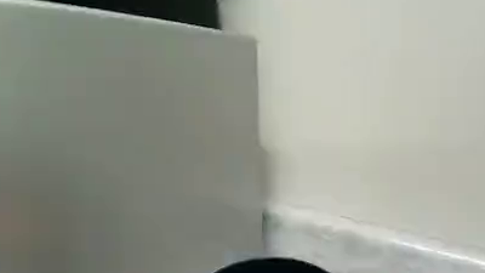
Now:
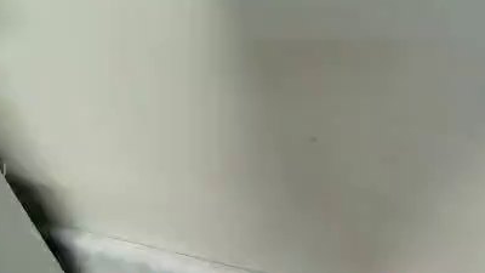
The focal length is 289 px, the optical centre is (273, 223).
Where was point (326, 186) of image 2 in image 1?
out of view
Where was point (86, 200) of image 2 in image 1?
[303, 164]
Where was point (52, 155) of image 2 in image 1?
[287, 113]
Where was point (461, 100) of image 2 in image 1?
out of view
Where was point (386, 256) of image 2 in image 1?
out of view
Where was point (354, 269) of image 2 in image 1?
out of view
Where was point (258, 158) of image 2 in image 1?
out of view
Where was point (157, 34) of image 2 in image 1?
out of view
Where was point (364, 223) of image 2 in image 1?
out of view
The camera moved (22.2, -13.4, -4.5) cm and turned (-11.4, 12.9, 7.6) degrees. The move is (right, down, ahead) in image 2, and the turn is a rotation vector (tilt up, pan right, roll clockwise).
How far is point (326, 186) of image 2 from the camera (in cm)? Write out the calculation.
In image 1: out of view, so can't triangulate
Depth by eye ≈ 30.3 cm
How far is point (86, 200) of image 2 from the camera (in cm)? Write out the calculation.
In image 1: (303, 164)
Lens distortion: small
Without the rotation = (303, 164) rotated by (11.4, -12.9, -7.6) degrees = (225, 101)
Parallax in x = 225 - 86 = 139 px
Pixels from centre = 225 - 273 = -48 px
Depth = (focal length * move right - pixels from centre * move ahead) / parallax = (289 * 22.2 - (-48) * (-4.5)) / 139 = (6415.8 - 216) / 139 = 6199.8 / 139 = 44.6 cm
